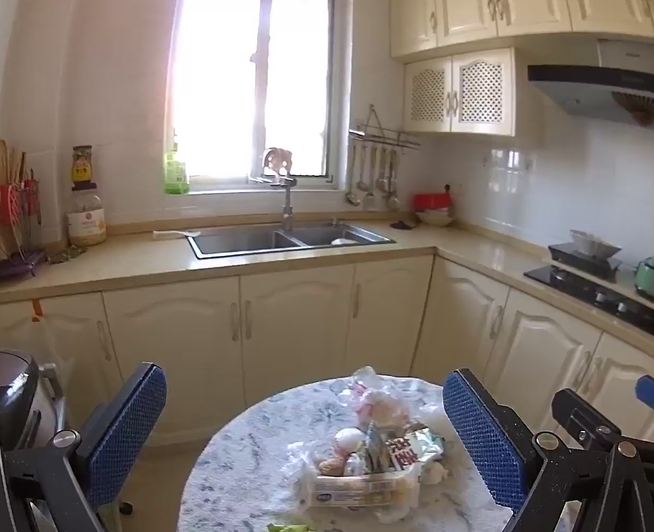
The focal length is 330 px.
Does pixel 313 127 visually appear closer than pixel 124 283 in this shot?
No

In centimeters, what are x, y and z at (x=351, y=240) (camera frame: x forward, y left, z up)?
(140.0, -10.1, 10.5)

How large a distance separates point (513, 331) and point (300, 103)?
143.6cm

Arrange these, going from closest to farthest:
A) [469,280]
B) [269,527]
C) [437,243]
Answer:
[269,527] → [469,280] → [437,243]

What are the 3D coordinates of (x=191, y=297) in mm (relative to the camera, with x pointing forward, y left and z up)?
(927, 393, -92)

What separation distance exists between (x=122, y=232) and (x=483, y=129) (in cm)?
165.3

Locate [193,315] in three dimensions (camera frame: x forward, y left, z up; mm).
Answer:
(945, 397, -148)

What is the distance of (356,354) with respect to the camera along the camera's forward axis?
1328 mm

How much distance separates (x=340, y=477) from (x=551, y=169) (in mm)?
1637

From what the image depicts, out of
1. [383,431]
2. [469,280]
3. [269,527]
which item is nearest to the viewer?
[269,527]

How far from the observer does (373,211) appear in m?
1.83

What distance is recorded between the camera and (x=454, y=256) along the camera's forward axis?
130.1cm

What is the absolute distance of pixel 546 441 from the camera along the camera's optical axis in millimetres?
69

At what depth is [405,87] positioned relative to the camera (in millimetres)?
1722

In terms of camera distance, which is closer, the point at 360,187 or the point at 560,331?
the point at 560,331

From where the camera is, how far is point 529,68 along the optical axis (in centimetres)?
91.9

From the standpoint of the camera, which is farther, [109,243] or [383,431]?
[109,243]

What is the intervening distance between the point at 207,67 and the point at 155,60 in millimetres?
276

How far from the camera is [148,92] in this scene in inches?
43.47

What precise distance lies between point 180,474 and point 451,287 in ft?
4.22

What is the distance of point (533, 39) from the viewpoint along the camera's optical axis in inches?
37.02

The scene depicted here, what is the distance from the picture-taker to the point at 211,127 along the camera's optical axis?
1.40 m

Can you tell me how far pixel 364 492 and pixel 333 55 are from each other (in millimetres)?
1878
